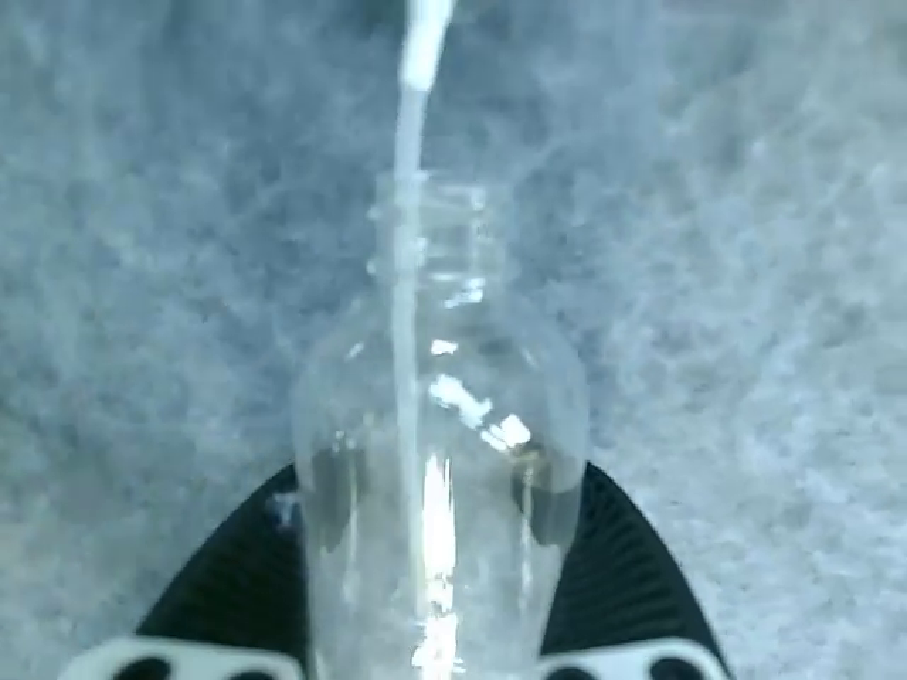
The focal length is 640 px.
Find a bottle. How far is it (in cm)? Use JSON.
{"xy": [499, 468], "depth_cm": 10.1}
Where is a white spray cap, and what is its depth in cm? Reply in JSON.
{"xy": [427, 38], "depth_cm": 8.7}
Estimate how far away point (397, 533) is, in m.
0.100
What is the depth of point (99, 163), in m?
0.097
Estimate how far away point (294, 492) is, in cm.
10.3
